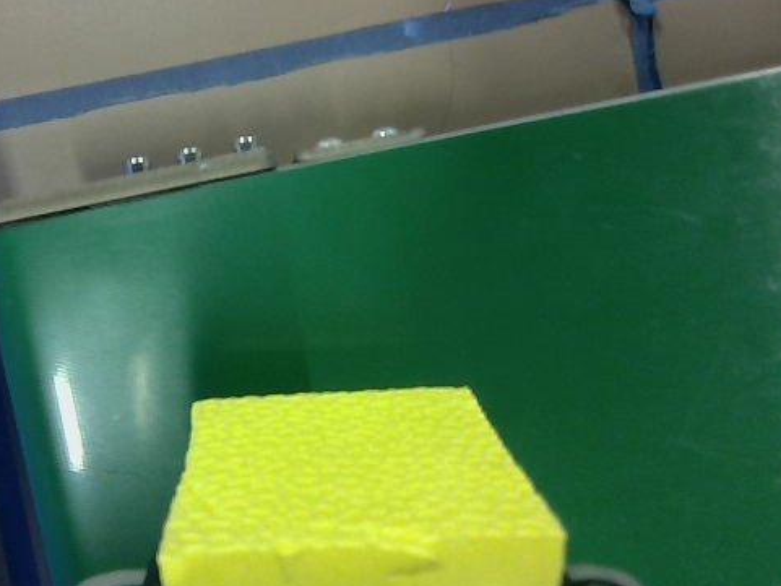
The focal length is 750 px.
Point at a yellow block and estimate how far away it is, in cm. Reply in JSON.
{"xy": [338, 517], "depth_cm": 11.9}
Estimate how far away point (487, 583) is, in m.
0.114
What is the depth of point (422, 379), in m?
0.187
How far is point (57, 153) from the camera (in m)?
0.255
